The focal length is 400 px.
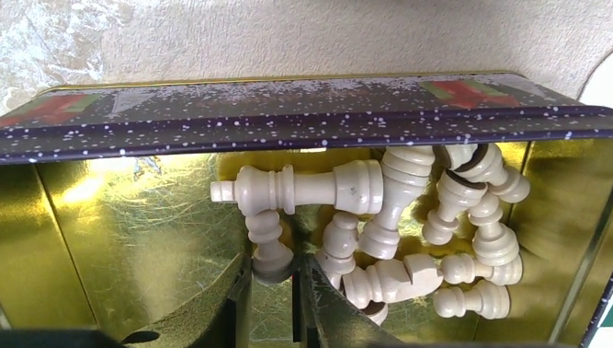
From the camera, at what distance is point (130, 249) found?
0.481 feet

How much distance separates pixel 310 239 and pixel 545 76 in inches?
3.87

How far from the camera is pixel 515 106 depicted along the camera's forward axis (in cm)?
9.3

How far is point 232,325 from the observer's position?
3.24 inches

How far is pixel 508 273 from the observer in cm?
14.6

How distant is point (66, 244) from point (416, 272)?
0.425 ft

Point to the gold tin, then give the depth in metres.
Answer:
[134,237], 0.144 metres

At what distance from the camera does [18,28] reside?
0.11m

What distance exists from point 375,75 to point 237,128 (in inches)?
2.47

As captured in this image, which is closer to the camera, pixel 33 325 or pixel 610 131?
pixel 610 131

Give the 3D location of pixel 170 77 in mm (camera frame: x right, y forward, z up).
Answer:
(-43, 124, 30)

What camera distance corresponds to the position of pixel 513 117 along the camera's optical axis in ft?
0.30

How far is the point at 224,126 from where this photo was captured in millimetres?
84

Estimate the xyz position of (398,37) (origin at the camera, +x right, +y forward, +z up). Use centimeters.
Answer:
(2.8, 12.5, 4.2)

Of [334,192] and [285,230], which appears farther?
[285,230]

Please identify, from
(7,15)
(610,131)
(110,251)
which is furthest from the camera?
(110,251)

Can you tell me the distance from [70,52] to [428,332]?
7.06 inches

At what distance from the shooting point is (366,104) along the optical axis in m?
0.10
